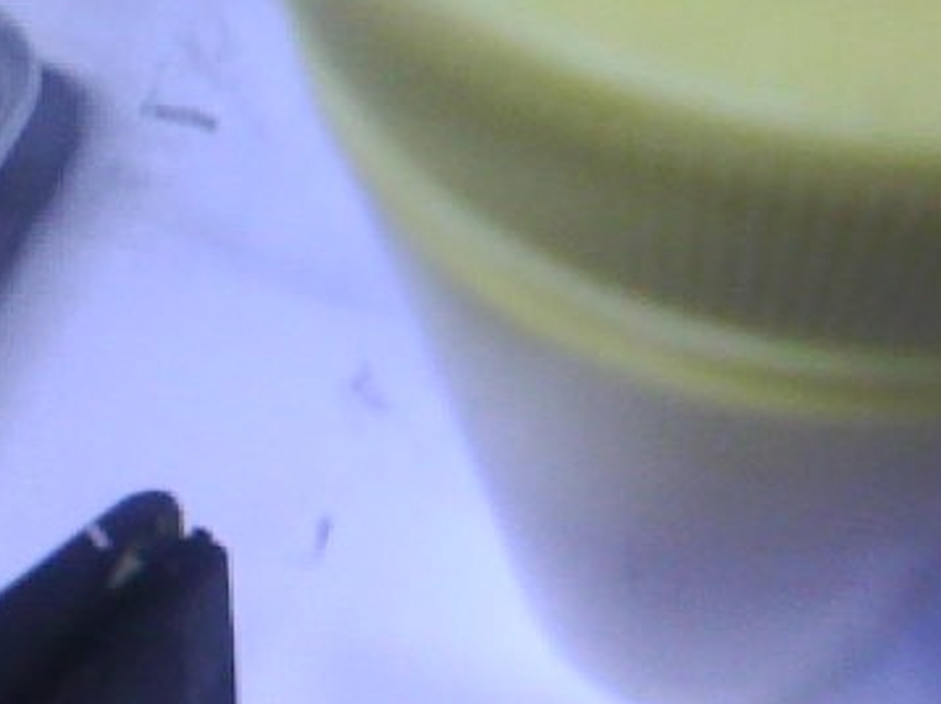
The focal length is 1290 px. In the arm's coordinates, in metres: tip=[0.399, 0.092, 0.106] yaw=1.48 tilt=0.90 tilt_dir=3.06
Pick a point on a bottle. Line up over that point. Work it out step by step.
Bottle: pixel (831, 148)
Spot straight below the gripper: (645, 576)
Gap right in the picture ≈ 0.011 m
Gap up in the picture ≈ 0.004 m
Picture right, in the arm's axes = (cos(yaw), sin(yaw)) = (cos(1.48), sin(1.48)) = (0.091, 0.996)
Picture up, in the arm's axes = (-sin(yaw), cos(yaw)) = (-0.996, 0.091)
Move = gap right × picture right + gap up × picture up = 0.011 × (0.091, 0.996) + 0.004 × (-0.996, 0.091) = (-0.003, 0.011) m
Goal = tip + move = (0.399, 0.092) + (-0.003, 0.011) = (0.396, 0.103) m
Length of the move = √((-0.003)² + 0.011²) = 0.011 m
Lined up to begin with (within 0.02 m)? 0.011 < 0.02, so yes
